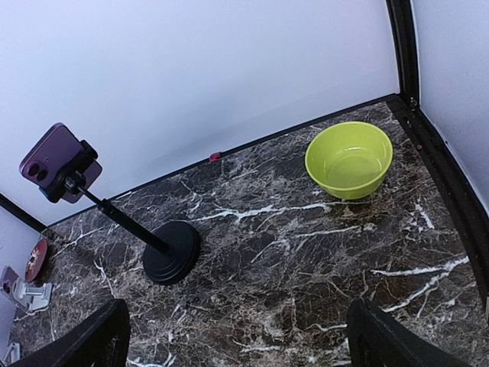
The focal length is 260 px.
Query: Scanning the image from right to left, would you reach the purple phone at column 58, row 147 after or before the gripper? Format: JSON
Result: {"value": "after"}
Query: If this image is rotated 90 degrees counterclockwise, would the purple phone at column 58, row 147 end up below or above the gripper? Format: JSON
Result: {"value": "below"}
